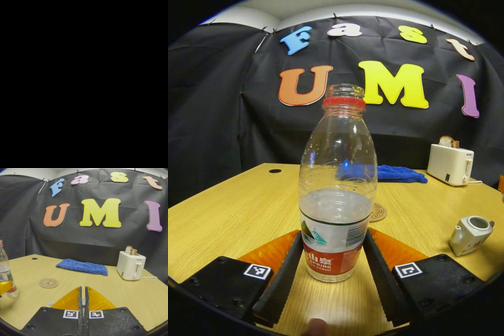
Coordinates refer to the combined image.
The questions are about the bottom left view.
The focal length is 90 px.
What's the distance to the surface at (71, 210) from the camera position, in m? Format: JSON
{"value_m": 0.757}
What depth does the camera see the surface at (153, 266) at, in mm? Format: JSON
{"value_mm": 537}
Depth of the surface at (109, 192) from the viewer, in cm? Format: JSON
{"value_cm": 58.7}
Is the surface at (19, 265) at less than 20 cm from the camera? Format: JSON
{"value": false}
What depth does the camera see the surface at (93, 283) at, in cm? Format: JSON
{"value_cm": 40.9}
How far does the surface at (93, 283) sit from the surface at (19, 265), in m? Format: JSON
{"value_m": 0.533}
